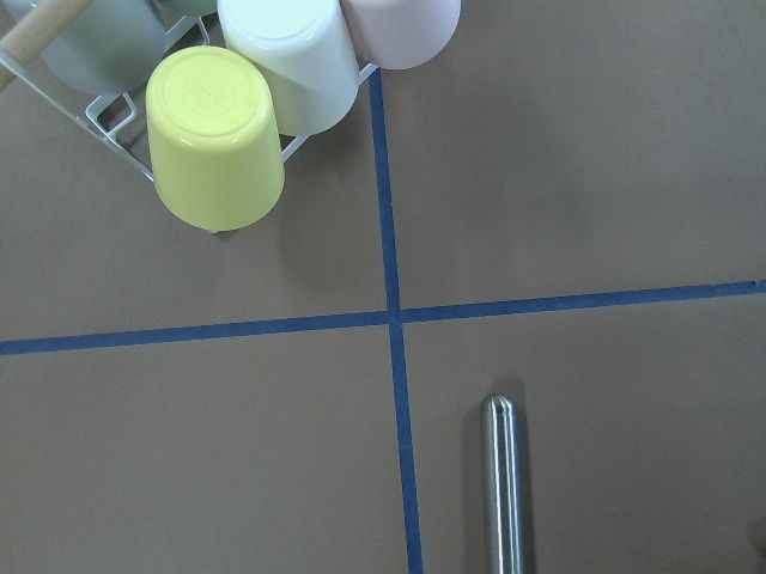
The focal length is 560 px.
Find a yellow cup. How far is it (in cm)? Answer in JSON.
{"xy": [213, 138], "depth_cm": 25.7}
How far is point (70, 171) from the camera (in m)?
0.415
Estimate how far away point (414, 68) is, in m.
0.423
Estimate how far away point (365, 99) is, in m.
0.421
